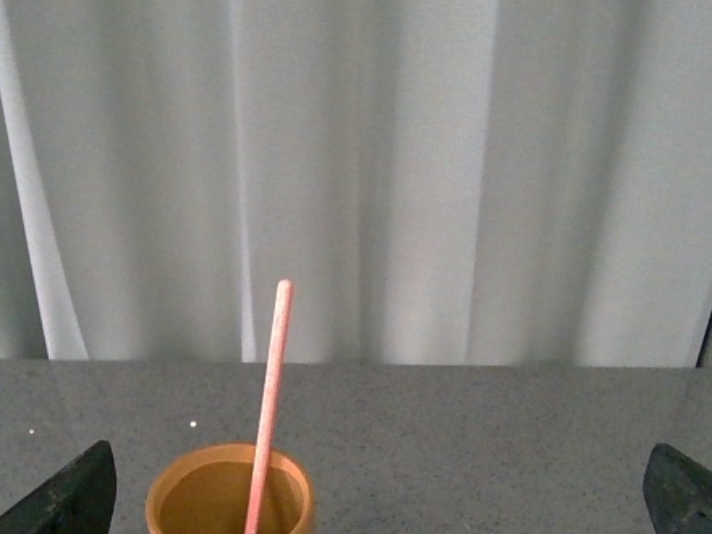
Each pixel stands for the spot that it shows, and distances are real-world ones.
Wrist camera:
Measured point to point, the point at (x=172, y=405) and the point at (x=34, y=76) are 0.300 m apart.
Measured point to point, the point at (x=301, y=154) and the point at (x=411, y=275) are 0.157 m apart.
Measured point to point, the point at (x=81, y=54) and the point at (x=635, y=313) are 0.546 m apart.
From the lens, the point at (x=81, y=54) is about 0.510 m away.
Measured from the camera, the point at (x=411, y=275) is 0.617 m away.
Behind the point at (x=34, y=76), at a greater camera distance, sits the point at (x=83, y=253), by 0.083 m.
